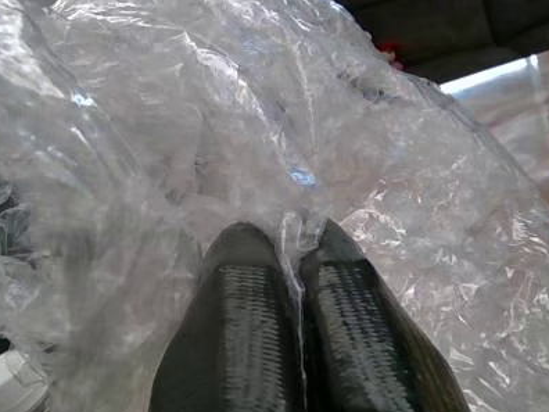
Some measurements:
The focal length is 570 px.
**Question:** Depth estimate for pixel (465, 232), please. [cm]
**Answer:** 12.5 centimeters.

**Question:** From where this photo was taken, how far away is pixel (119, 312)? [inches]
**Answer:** 4.1 inches.

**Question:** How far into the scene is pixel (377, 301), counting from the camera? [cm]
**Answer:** 6.8 centimeters.

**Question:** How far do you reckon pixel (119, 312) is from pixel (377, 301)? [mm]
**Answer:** 54 millimeters.

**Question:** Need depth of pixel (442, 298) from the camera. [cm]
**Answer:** 11.1 centimeters.

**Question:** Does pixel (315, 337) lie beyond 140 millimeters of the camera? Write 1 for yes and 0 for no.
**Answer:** 0

